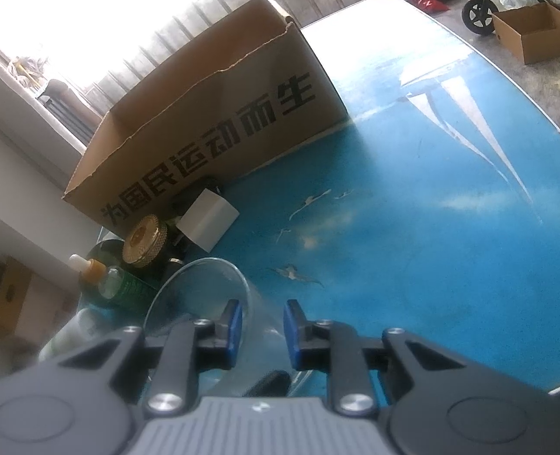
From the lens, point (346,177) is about 26.6 centimeters away.
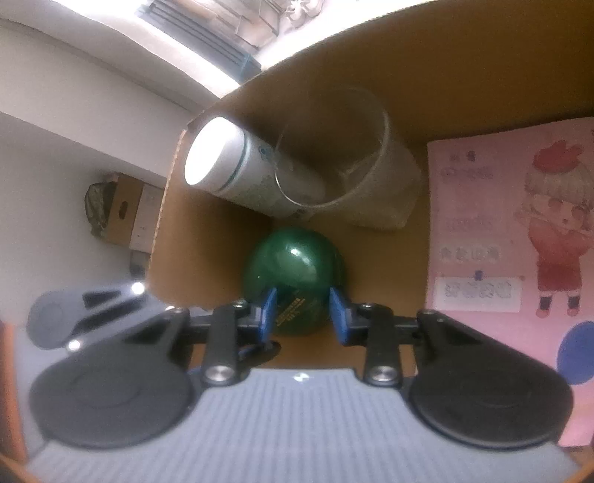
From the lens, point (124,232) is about 106.0 centimeters away.
